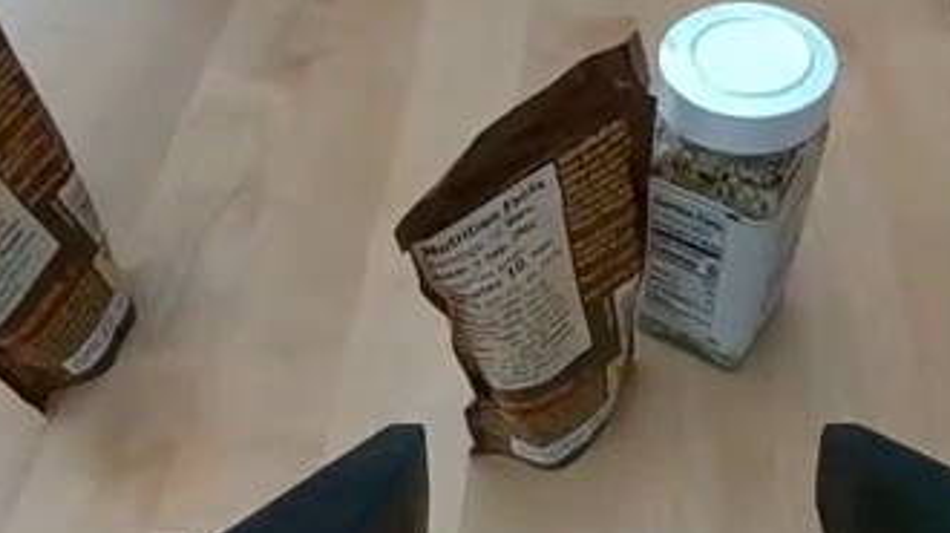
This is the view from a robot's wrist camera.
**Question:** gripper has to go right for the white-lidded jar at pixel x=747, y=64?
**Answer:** Yes.

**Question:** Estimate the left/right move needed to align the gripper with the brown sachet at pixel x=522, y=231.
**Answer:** Left 1.3 cm.

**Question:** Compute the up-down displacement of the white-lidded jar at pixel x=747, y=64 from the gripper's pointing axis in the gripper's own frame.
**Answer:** Up 3.6 cm.

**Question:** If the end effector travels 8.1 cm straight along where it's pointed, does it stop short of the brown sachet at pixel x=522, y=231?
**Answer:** Yes.

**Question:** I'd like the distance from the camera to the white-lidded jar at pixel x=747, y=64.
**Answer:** 22.9 cm.

